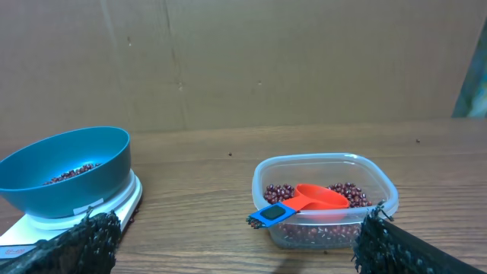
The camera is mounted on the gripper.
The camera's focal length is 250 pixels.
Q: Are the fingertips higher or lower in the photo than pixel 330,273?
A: higher
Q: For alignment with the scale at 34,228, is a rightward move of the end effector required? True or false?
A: false
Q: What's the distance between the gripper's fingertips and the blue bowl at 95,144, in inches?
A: 16.3
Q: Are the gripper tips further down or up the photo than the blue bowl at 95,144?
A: down
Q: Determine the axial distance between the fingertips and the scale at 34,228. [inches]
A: 6.8
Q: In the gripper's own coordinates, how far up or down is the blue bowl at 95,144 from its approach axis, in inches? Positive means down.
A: 4.7
